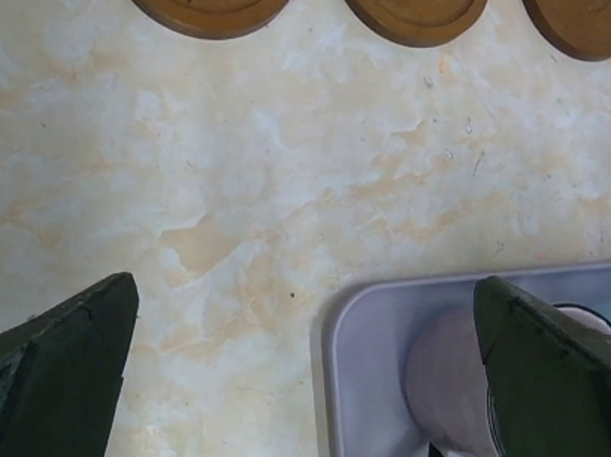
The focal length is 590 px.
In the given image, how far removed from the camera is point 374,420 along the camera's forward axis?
0.330 metres

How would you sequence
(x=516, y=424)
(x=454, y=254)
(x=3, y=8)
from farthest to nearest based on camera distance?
(x=454, y=254), (x=3, y=8), (x=516, y=424)

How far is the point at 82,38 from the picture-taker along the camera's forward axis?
0.302 meters

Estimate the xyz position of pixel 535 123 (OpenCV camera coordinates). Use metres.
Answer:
(0.155, -0.071, 0.392)

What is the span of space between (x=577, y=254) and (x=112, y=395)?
0.344 metres

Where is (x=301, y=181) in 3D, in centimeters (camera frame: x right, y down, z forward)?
(-0.3, -2.7, 33.4)

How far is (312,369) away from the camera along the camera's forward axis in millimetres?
324

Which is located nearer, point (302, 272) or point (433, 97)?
point (302, 272)

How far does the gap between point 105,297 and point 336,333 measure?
20.8 centimetres

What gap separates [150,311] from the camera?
11.78 inches

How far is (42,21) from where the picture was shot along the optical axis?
0.296 meters

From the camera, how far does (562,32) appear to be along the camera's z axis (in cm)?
39.6

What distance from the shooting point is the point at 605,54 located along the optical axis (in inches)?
16.06

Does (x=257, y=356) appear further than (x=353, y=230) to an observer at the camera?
No

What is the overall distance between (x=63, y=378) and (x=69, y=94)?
22.7 centimetres

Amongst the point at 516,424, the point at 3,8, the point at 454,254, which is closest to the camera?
the point at 516,424

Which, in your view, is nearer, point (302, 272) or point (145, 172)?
point (145, 172)

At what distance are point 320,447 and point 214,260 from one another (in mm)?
117

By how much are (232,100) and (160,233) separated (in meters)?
0.084

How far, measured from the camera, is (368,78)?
35.5cm

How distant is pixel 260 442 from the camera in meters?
0.311

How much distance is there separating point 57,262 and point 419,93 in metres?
0.232

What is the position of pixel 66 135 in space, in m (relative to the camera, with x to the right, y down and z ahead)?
(-0.122, -0.048, 0.295)
